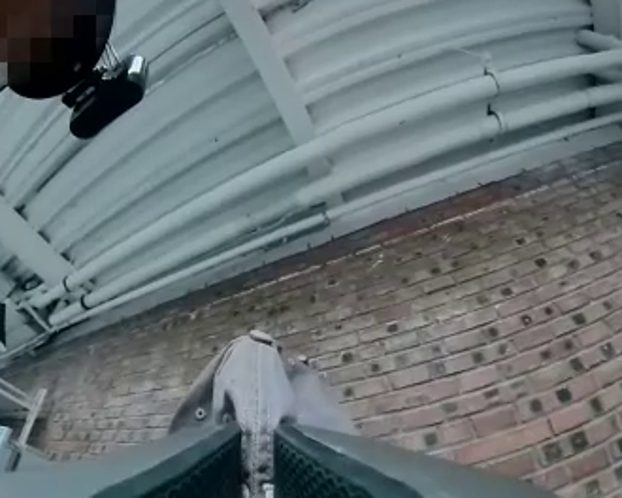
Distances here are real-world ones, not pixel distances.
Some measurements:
[INFO] direct distance the spot at 360,66–the spot at 262,206: 80.3cm
[INFO] the spot at 32,212 / the spot at 391,127 distance: 223.1cm
[INFO] the spot at 360,66 depth beyond the spot at 483,348: 49.9cm
[INFO] camera-to-spot at 359,302 distance: 103.0cm
[INFO] more remote of the spot at 391,127 and the spot at 347,389: the spot at 391,127
[INFO] the spot at 32,212 distance from viewpoint: 139.5cm
[INFO] depth at the spot at 262,206: 124.6cm
